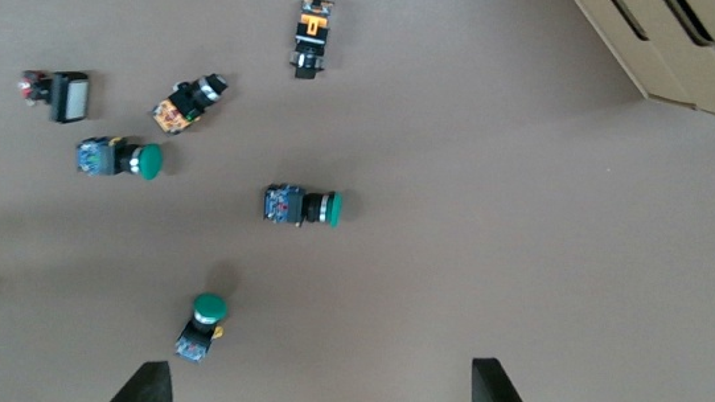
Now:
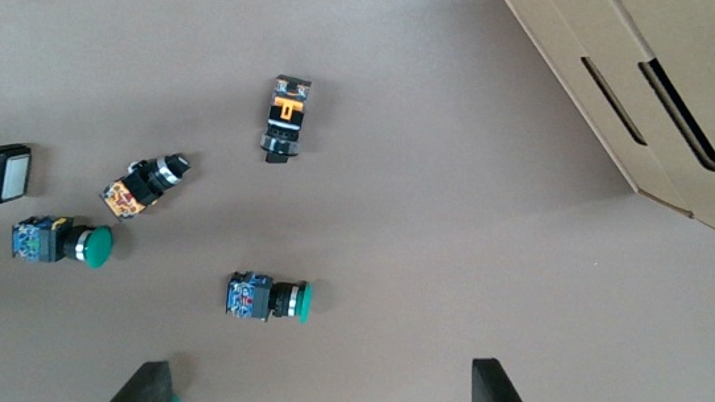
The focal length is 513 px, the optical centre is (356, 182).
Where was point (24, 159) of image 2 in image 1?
[84, 83]
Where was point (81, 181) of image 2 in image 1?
[133, 104]
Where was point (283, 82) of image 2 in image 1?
[308, 1]
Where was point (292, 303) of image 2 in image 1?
[323, 209]
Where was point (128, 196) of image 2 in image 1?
[175, 112]
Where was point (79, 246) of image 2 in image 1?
[134, 160]
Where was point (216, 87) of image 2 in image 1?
[248, 11]
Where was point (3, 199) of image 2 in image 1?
[67, 118]
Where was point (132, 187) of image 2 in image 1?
[178, 103]
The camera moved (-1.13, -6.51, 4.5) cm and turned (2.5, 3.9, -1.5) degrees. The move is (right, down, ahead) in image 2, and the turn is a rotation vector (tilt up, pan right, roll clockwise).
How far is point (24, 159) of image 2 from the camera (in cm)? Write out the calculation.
In image 1: (84, 83)
Lens distortion: small
Corrected for the turn = (84, 83) rotated by (-2.5, -3.9, 1.5) degrees = (42, 95)
Shift in y = 95 - 159 = -64 px
Pixels from centre = 95 - 182 = -87 px
Depth = (focal length × move down - pixels from centre × move ahead) / shift = (513 × (-6.51) - (-87) × 4.5) / (-64) = (-3339.63 - (-391.5)) / (-64) = -2948.13 / (-64) = 46.1 cm
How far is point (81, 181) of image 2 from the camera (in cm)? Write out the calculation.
In image 1: (133, 104)
Lens distortion: small
Corrected for the turn = (133, 104) rotated by (-2.5, -3.9, 1.5) degrees = (94, 118)
Shift in y = 118 - 181 = -63 px
Pixels from centre = 118 - 182 = -64 px
Depth = (focal length × move down - pixels from centre × move ahead) / shift = (513 × (-6.51) - (-64) × 4.5) / (-63) = (-3339.63 - (-288)) / (-63) = -3051.63 / (-63) = 48.4 cm
